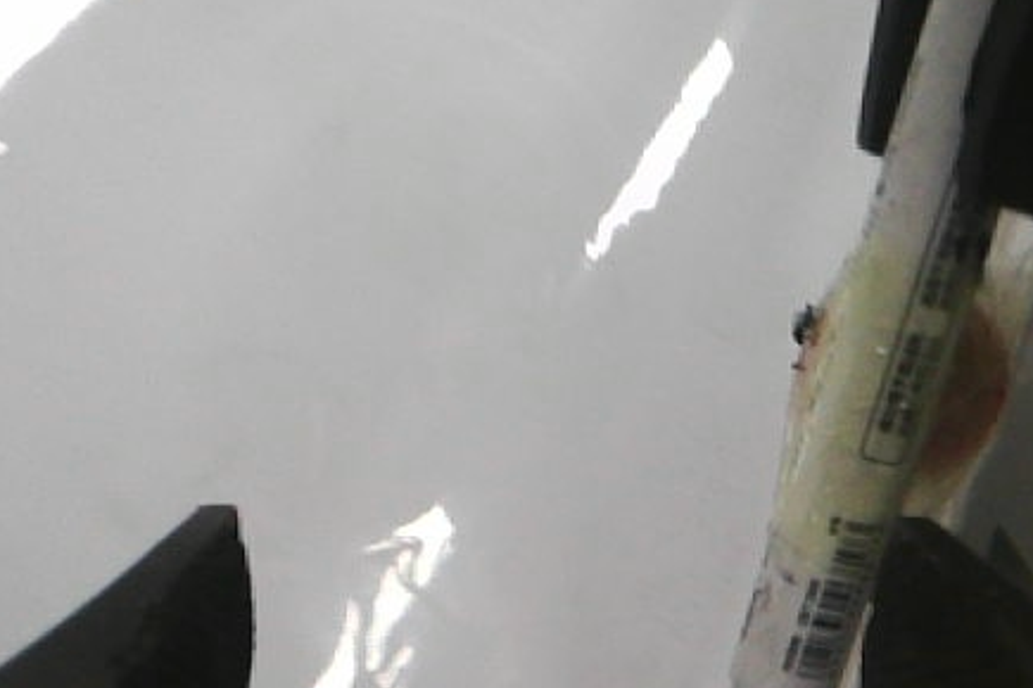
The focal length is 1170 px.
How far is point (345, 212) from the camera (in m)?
0.273
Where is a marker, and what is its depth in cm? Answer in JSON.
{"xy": [870, 373], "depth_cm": 14.7}
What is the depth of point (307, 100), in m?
0.283
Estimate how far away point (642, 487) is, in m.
0.262
